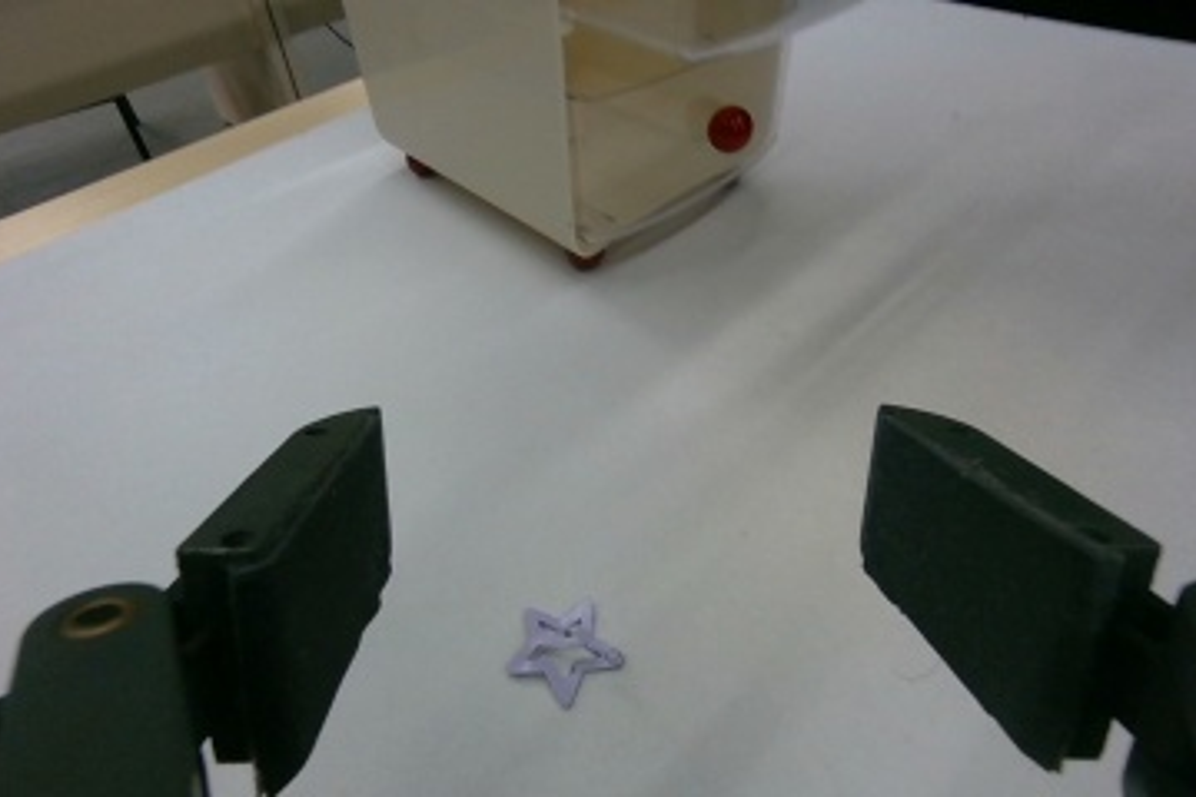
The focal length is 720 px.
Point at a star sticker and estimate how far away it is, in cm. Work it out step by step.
Location: (563, 632)
Edges: (521, 677), (593, 623)
Apparent size = sqrt((593 - 521)^2 + (677 - 623)^2) = 90 px
Physical size ≈ 2.4 cm
Depth = focal length * physical size / apparent size = 720 * 2.4 / 90 = 19.2 cm
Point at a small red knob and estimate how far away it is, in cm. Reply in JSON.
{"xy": [729, 124], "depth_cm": 27.4}
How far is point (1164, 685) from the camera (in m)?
0.062
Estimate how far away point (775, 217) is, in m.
0.335
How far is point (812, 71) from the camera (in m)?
0.443
